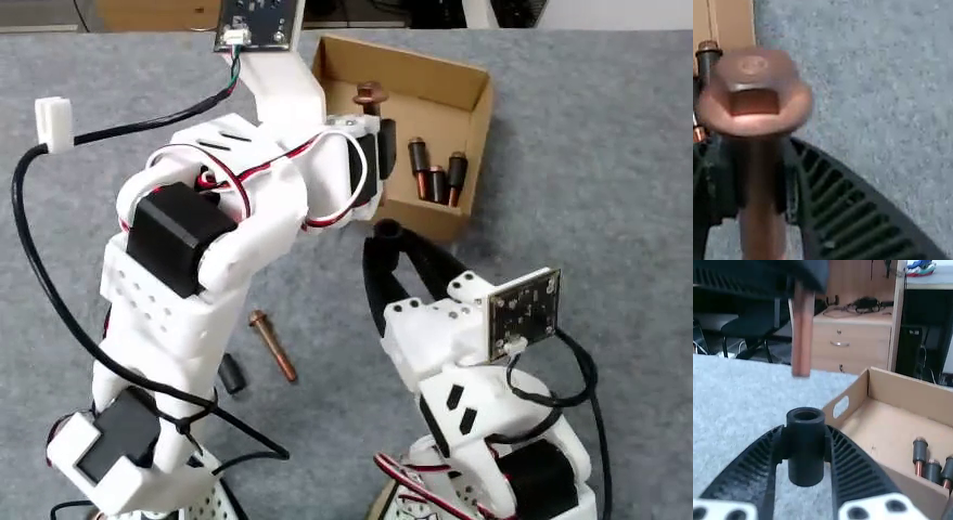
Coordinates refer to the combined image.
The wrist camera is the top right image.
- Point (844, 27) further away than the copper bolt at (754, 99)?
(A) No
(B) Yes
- (B)
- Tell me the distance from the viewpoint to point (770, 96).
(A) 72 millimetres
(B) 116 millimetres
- (B)
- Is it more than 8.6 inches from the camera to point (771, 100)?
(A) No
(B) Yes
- (A)
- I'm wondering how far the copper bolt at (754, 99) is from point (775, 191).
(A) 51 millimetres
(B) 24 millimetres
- (B)
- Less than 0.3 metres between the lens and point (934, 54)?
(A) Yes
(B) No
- (B)
